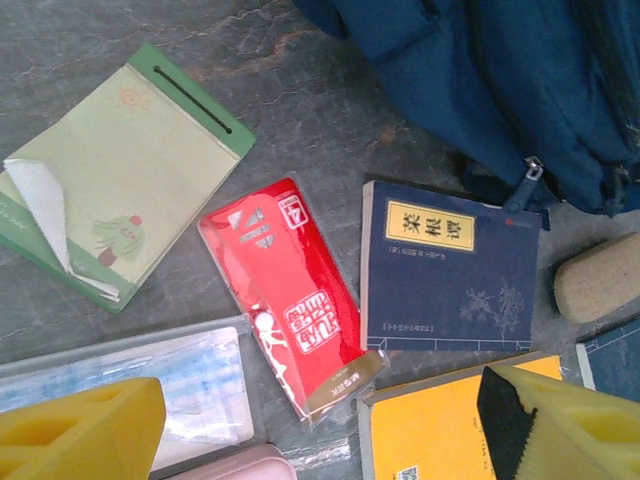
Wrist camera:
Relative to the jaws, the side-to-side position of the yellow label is 9.2 centimeters to the right.
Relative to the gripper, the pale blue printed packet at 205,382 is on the left.
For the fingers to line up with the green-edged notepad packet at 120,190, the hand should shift 11.7 centimeters to the left.
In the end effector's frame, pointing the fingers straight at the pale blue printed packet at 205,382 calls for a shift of 7.3 centimeters to the left and 11.8 centimeters down.
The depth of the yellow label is 32.8 centimeters.
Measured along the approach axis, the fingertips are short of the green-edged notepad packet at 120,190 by 14.8 centimeters.
